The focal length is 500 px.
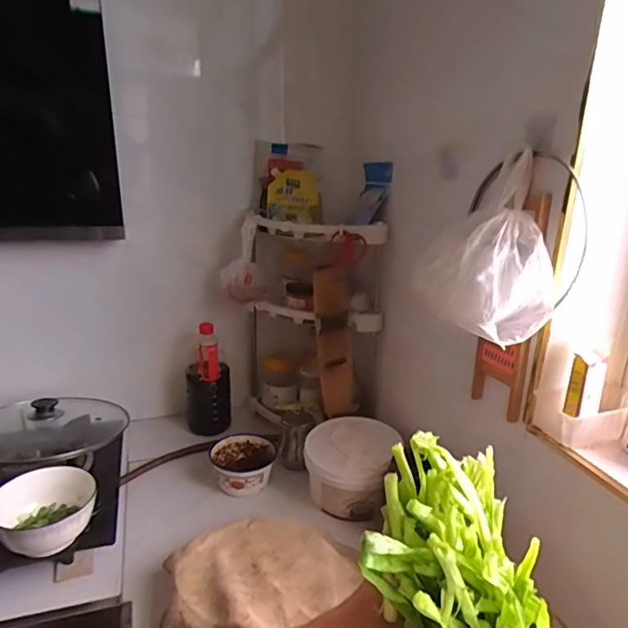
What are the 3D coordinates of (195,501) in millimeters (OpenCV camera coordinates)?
(-264, 419, 1117)

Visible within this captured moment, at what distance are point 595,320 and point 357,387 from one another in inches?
23.95

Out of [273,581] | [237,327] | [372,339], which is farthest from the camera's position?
[237,327]

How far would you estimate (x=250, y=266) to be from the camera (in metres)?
1.244

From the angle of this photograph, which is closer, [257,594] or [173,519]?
[257,594]

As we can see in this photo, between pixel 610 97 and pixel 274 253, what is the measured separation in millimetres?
815

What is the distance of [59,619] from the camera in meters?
0.810

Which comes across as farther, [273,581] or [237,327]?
[237,327]

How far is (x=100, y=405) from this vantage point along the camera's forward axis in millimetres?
1093

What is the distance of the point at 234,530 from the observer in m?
0.857

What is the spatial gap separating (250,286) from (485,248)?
66.6cm

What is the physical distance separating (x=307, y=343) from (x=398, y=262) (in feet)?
1.259

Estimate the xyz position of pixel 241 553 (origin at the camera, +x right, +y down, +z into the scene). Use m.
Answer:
(-0.116, 0.383, 0.800)

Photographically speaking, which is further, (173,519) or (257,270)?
(257,270)

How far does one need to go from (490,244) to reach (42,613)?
2.947 feet

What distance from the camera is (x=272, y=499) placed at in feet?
3.715

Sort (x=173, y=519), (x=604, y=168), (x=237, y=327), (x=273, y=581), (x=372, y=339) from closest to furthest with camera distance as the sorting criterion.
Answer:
(x=604, y=168)
(x=273, y=581)
(x=173, y=519)
(x=372, y=339)
(x=237, y=327)

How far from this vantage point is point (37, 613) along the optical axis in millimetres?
803

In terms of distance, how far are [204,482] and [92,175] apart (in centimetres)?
94.7

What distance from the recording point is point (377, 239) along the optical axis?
1.114 metres

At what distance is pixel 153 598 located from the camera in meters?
0.835

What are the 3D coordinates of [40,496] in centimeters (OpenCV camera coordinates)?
(-46.0, 30.7, 84.0)

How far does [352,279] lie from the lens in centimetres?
123.0
